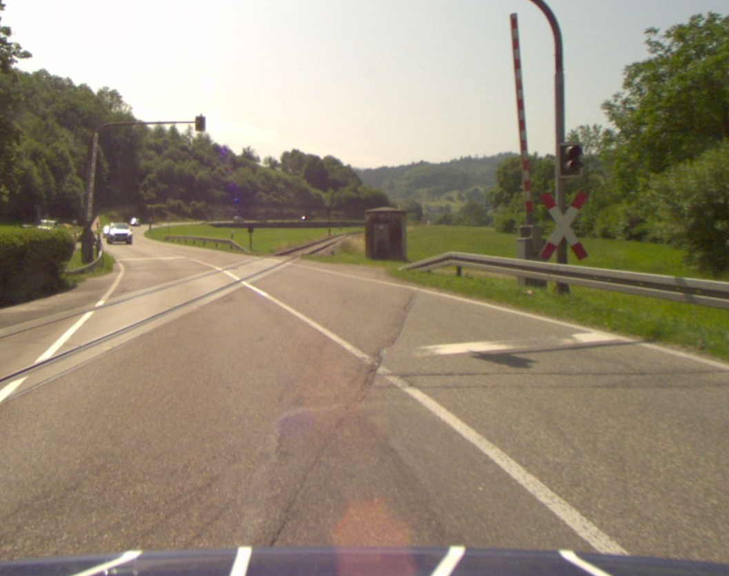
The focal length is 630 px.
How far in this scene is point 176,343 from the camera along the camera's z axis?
8555mm

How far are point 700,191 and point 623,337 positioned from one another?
767 inches

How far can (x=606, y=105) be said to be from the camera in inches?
1414

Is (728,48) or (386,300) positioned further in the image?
(728,48)

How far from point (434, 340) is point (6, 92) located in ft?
197

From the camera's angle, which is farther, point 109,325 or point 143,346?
point 109,325

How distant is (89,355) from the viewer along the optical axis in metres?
7.64

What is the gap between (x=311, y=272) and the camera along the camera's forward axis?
63.3 feet

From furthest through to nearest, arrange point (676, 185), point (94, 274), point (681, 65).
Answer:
point (681, 65) > point (676, 185) > point (94, 274)

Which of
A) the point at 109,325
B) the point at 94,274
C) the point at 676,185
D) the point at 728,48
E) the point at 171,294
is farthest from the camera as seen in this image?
the point at 728,48

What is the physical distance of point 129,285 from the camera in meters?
16.3

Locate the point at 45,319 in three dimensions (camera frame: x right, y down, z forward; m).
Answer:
(-5.71, 0.57, 10.32)

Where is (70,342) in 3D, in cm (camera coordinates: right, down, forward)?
(-422, 78, 832)

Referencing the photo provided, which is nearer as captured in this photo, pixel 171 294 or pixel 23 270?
pixel 23 270

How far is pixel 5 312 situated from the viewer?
11.7 m

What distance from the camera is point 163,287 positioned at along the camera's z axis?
15.7m

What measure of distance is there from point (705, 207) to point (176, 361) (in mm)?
22486

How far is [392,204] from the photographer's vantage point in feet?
99.2

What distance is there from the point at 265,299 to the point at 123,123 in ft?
51.2

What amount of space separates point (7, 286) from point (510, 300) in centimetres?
1014

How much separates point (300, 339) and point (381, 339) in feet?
3.56

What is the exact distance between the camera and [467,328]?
377 inches

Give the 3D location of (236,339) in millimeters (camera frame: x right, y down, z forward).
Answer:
(-1889, 709, 8699)
